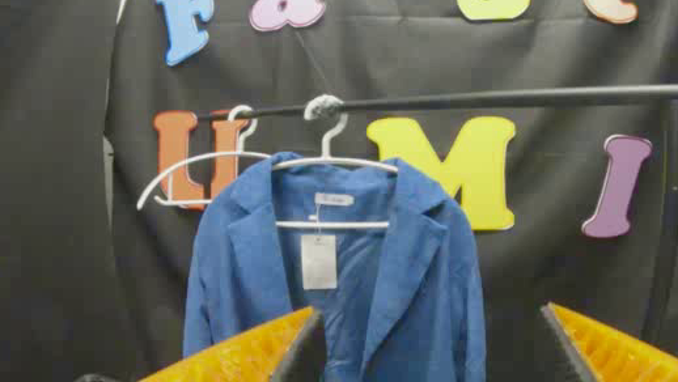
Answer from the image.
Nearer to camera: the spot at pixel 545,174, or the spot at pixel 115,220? spot at pixel 545,174
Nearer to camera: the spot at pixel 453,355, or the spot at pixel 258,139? spot at pixel 453,355
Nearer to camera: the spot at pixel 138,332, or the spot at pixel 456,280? spot at pixel 456,280
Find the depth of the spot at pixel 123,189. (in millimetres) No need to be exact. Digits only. 1196
